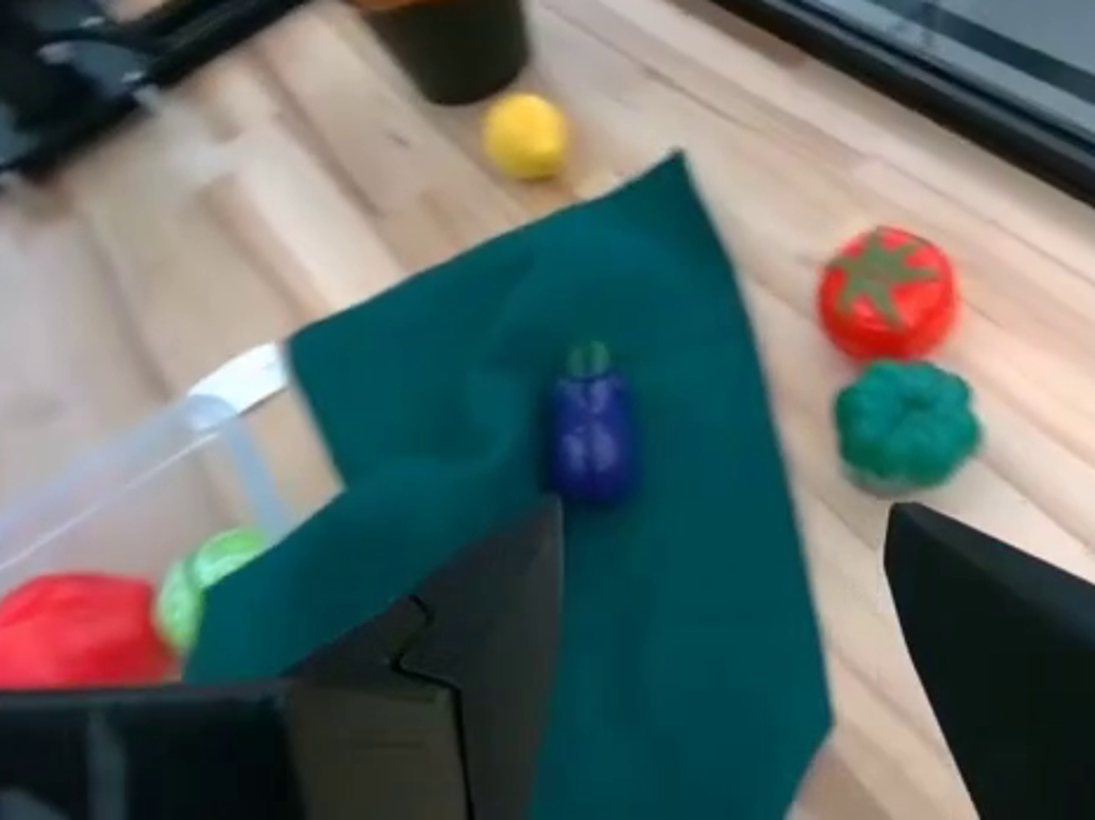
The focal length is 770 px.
As a shutter curtain closes across the frame starting from the right, which is hidden last, the red tomato at (889, 294) or the purple eggplant?
the purple eggplant
To move the purple eggplant onto the spot of the red tomato at (889, 294) by the shortest path, which way does it go in the image, left or right?
right
With a gradient filter shading the upper part of the frame, which of the purple eggplant or the red tomato at (889, 294) receives heavier shading?
the red tomato
